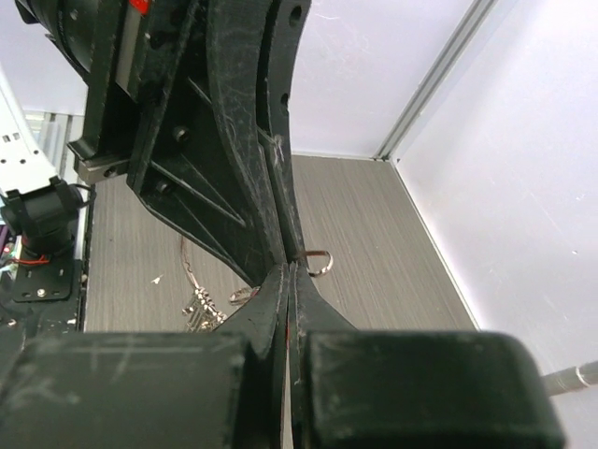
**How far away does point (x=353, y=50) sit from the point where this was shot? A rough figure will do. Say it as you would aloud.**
Seventy-seven centimetres

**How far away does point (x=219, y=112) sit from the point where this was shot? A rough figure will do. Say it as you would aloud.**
Twelve centimetres

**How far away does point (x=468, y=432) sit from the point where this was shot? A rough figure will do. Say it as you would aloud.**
Three centimetres

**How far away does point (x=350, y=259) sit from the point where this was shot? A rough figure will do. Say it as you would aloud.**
Seventy-five centimetres

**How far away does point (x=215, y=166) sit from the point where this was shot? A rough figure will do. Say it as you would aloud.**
Fifteen centimetres

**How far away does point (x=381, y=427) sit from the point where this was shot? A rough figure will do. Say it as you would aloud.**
Three centimetres

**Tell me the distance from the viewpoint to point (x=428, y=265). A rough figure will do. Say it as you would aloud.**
Eighty-one centimetres

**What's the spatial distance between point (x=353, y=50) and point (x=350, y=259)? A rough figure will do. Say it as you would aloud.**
Forty-four centimetres

